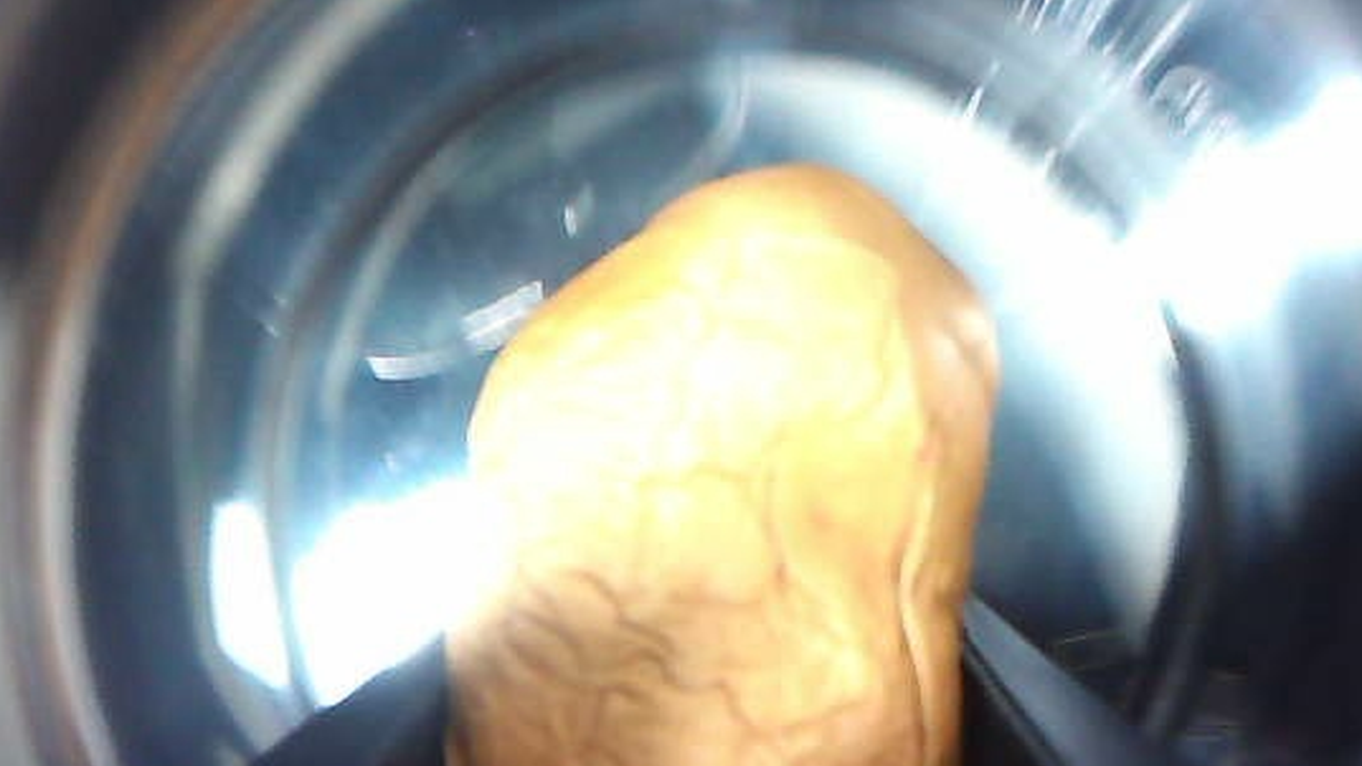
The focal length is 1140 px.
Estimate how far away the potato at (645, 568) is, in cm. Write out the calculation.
Physical span ≈ 4.3 cm
Opposite edges: (474, 551), (961, 602)
Apparent span = √((961 − 474)² + (602 − 551)²) = 490 px
Distance from the camera = focal length × physical span / apparent span = 1140 × 4.3 / 490 = 10.0 cm
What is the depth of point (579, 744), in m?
0.095
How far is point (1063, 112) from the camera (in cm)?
15.2
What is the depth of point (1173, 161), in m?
0.146
